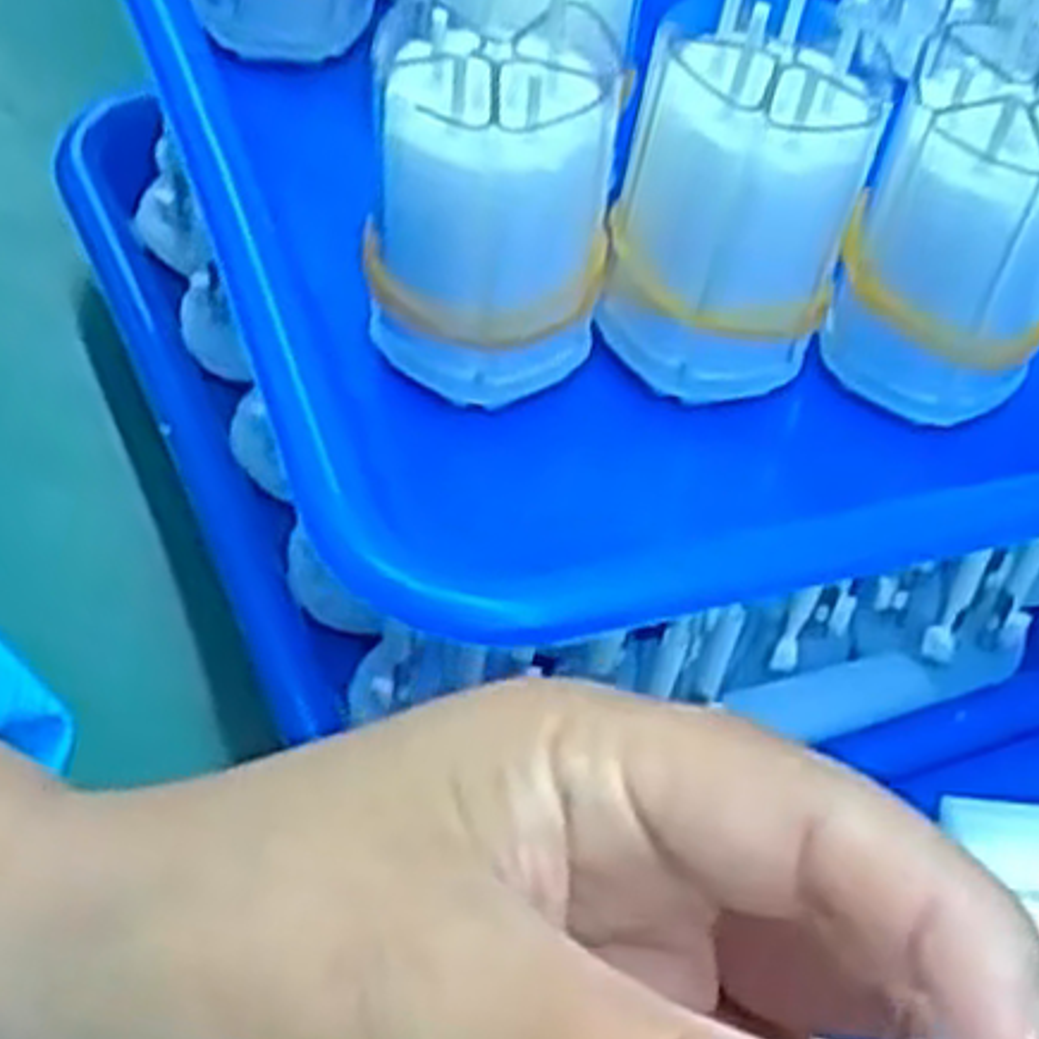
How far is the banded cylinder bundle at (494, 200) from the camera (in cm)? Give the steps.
Opposite edges: (538, 0), (512, 403)
True size ≈ 6.9 cm
Size in pixels = √((538 − 512)² + (403 − 0)²) = 404 px
Focal length ≈ 1770 px
Distance = focal length × true size ÷ size in pixels = 1770 × 6.9 ÷ 404 = 30.2 cm
